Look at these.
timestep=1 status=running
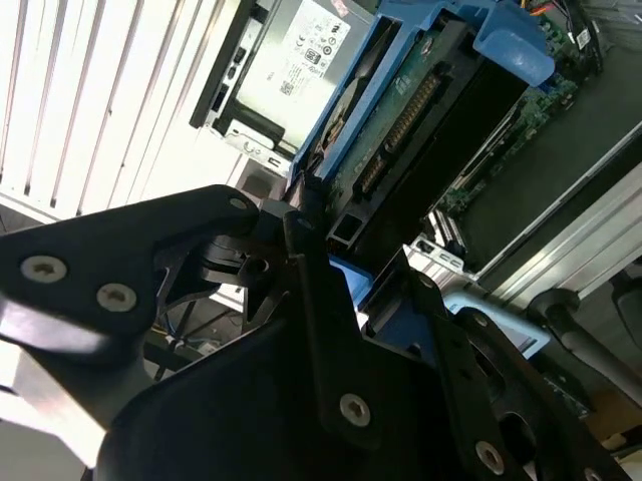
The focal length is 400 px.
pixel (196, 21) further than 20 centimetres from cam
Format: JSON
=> {"answer": true}
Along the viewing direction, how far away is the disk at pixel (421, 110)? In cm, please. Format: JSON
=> {"answer_cm": 11.0}
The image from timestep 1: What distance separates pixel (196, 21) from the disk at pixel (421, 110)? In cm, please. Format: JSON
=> {"answer_cm": 45.1}
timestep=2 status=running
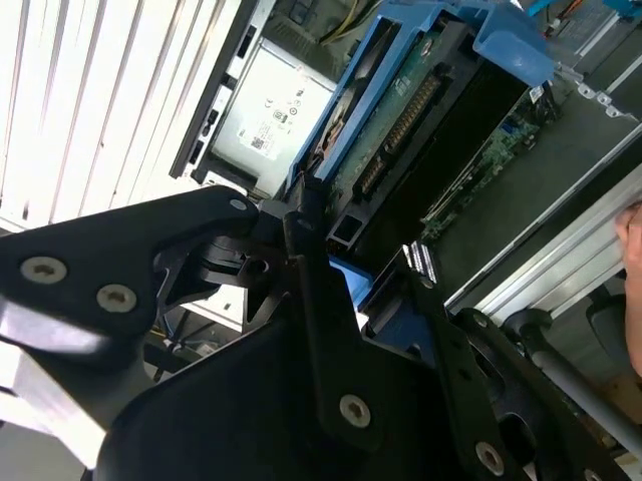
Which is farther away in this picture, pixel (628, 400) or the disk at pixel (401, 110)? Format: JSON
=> {"answer": "pixel (628, 400)"}
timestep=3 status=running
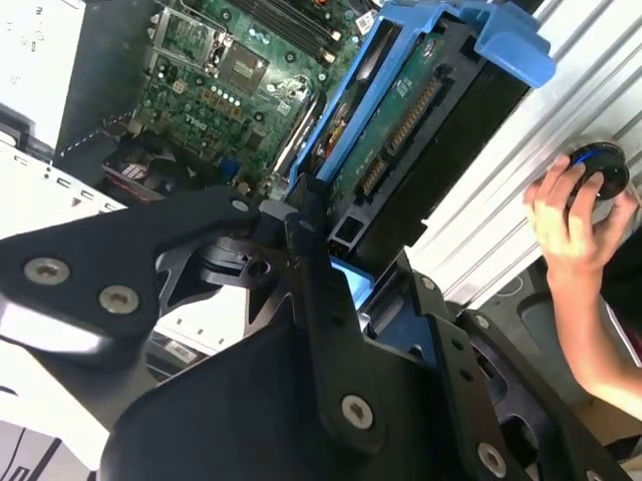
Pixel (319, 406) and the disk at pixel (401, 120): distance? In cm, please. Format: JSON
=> {"answer_cm": 8.0}
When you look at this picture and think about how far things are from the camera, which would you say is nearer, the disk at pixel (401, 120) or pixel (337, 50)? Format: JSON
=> {"answer": "disk at pixel (401, 120)"}
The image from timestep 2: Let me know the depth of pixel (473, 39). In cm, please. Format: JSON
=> {"answer_cm": 9.9}
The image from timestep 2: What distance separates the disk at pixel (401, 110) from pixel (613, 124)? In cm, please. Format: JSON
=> {"answer_cm": 36.4}
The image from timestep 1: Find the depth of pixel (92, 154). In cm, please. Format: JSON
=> {"answer_cm": 56.6}
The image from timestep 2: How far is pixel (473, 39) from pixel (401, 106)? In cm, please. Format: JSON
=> {"answer_cm": 2.5}
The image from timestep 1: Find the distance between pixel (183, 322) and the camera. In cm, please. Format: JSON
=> {"answer_cm": 156.0}
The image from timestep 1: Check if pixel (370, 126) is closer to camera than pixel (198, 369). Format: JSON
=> {"answer": false}
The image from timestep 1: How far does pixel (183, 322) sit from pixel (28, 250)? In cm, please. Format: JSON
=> {"answer_cm": 160.4}
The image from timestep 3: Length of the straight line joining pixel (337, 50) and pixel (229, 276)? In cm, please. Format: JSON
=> {"answer_cm": 35.0}
